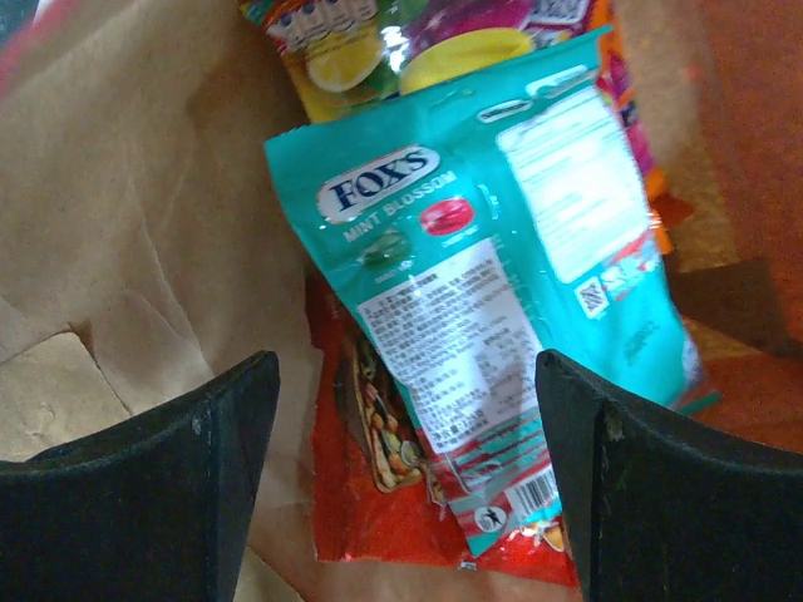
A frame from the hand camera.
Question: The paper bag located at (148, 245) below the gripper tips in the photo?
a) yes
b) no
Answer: b) no

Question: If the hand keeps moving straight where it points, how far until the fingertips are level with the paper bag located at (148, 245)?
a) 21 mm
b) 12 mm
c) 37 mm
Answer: c) 37 mm

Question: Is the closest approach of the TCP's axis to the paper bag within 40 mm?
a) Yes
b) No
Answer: b) No

